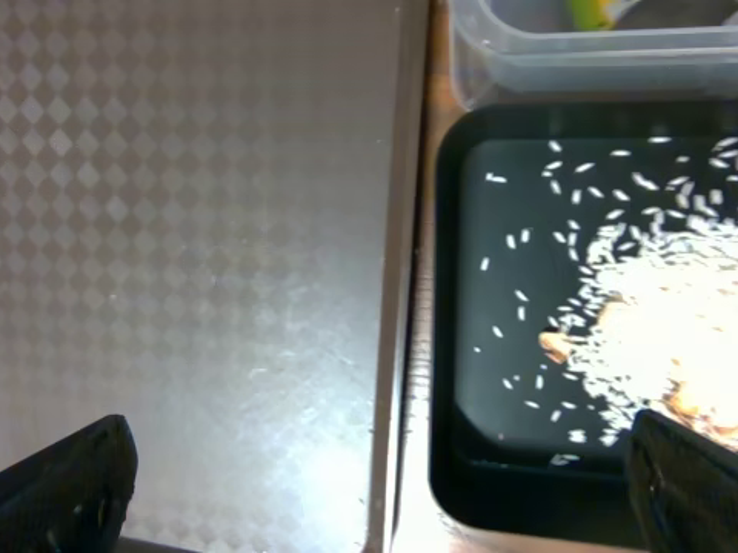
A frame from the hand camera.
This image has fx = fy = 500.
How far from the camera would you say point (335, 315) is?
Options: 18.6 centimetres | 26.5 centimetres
26.5 centimetres
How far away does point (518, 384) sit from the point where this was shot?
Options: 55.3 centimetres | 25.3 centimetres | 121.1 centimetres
25.3 centimetres
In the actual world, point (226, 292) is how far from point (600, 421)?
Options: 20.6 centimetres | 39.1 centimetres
20.6 centimetres
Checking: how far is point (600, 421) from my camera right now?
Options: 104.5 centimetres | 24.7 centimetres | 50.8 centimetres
24.7 centimetres
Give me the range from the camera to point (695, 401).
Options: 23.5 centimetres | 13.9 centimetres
23.5 centimetres
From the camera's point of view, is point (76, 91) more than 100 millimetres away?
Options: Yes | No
Yes
